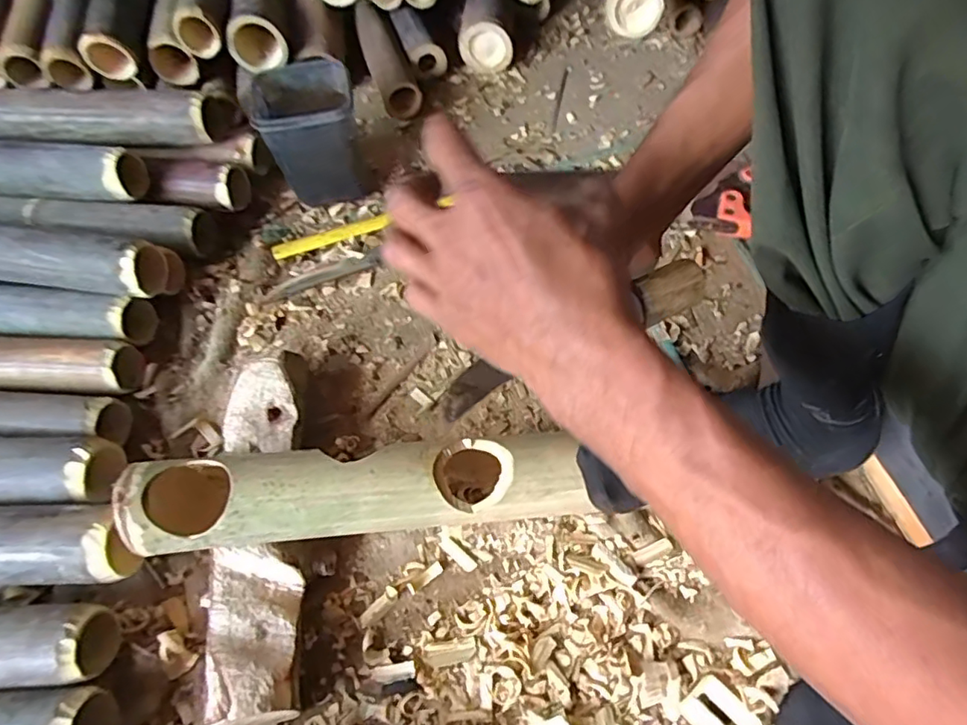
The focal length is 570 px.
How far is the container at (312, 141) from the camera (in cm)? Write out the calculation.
Edges: (292, 62), (324, 207)
Physical size ≈ 18.0 cm
Size in the image = sqrt((324 - 292)^2 + (207 - 62)^2) = 148 px
Distance = focal length * physical size / size in the image = 570 * 18.0 / 148 = 69.3 cm
